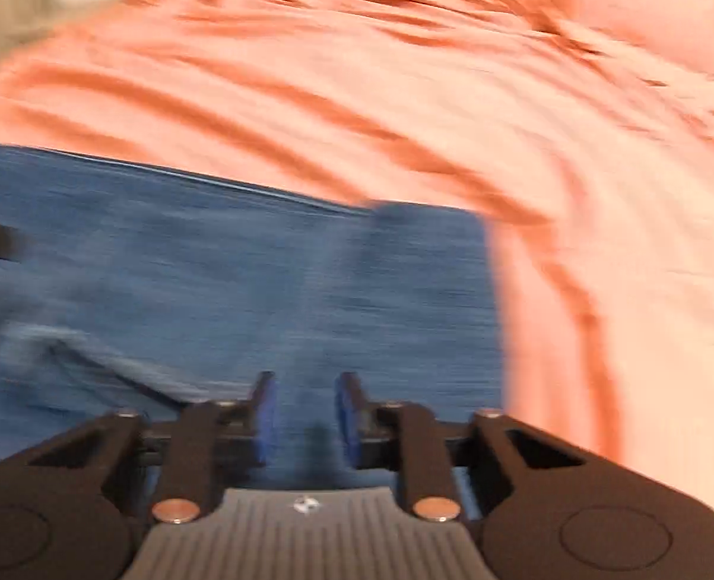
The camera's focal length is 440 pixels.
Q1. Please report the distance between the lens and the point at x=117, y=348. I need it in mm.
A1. 215 millimeters.

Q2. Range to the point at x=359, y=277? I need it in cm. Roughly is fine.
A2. 27 centimeters.

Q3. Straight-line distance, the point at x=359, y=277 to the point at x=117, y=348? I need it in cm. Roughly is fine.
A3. 15 centimeters.

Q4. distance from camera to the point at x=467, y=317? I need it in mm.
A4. 245 millimeters.

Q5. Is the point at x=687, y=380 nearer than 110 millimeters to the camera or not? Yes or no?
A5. No.

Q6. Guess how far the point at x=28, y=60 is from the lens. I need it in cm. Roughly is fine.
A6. 53 centimeters.

